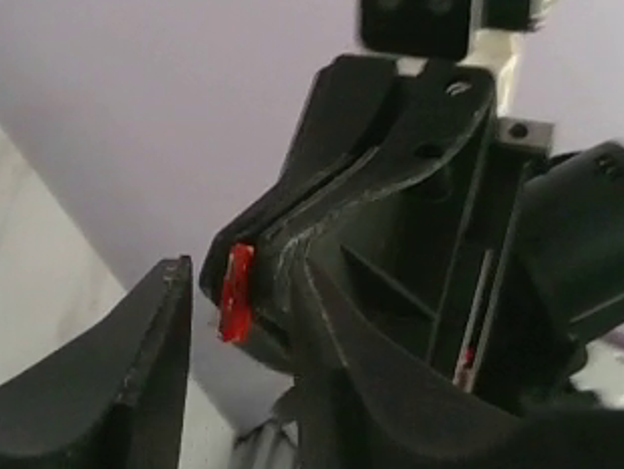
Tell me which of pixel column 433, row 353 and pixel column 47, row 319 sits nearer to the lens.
Pixel column 433, row 353 is closer.

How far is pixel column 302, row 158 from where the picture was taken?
Its depth is about 22.3 cm.

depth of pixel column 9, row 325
It's 53.0 cm away.

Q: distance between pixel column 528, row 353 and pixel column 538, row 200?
Approximately 6.6 cm.

